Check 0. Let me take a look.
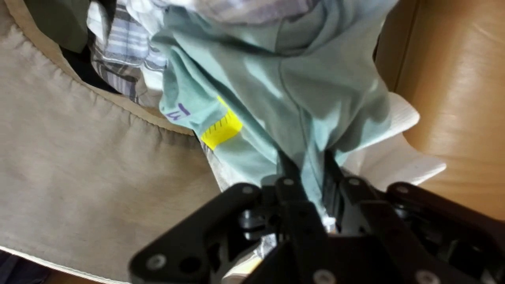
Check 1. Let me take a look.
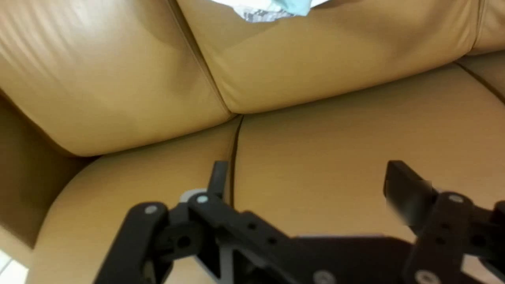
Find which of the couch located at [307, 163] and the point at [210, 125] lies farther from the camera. The point at [210, 125].
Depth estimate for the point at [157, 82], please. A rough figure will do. 711 mm.
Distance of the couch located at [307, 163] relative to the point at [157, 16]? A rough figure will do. 456 mm.
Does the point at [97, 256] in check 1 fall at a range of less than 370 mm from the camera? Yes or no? No.
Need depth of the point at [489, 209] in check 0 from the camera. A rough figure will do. 647 mm.
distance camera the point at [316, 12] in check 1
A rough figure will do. 577 mm.
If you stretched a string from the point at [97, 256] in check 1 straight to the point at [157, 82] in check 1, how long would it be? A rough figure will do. 439 mm.
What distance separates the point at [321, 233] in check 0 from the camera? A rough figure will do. 88 mm.
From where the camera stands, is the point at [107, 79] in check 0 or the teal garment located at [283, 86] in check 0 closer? The teal garment located at [283, 86] in check 0.
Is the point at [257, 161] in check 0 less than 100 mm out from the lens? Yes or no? No.
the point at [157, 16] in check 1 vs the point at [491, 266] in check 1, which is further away The point at [157, 16] in check 1.
